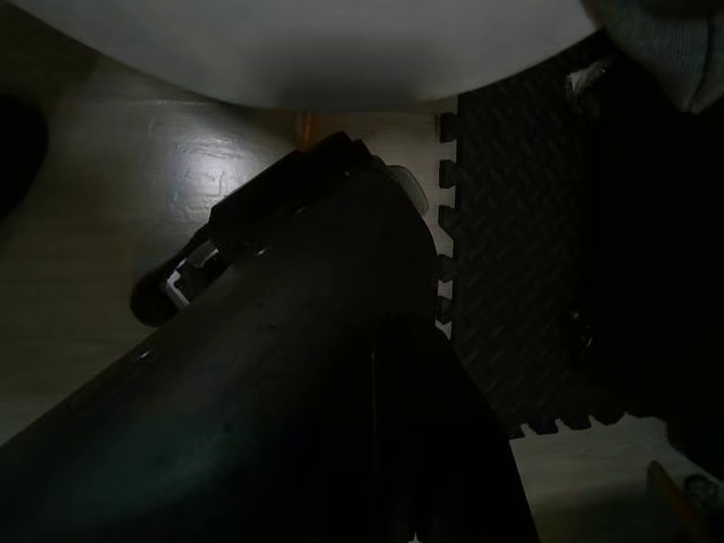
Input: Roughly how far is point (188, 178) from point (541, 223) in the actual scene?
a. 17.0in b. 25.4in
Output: a. 17.0in
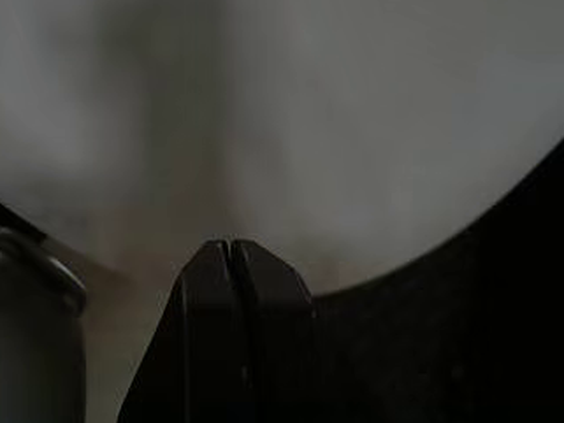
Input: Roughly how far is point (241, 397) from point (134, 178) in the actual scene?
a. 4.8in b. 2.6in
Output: a. 4.8in
